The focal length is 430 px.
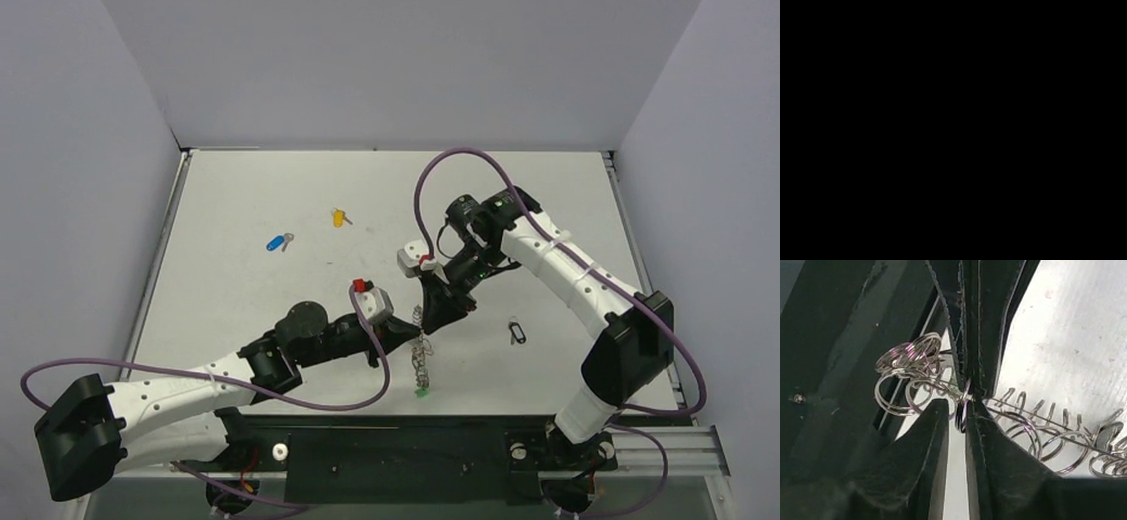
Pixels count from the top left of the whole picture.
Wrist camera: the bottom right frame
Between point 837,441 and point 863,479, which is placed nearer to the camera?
point 863,479

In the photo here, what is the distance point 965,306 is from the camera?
12.3 centimetres

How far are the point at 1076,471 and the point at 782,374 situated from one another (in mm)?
276

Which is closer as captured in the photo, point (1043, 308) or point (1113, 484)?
point (1113, 484)

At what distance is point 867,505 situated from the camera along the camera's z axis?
4.2 centimetres

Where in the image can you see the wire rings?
(1053, 426)

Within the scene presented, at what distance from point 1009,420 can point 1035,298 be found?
0.333ft

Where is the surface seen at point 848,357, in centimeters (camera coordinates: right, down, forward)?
(-9.4, -2.9, 38.6)

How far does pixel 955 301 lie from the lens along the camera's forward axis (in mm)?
122

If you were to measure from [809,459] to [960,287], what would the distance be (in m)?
0.32

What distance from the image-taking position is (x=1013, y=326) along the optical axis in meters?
0.35

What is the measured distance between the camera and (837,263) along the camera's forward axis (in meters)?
0.39

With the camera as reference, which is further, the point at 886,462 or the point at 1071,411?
the point at 1071,411

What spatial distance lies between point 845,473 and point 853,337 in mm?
121

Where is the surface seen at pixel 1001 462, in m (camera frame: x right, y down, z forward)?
(0.010, 0.015, 0.091)

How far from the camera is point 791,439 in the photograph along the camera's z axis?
39.8 cm

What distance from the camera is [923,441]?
106mm

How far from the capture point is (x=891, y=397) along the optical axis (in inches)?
14.82
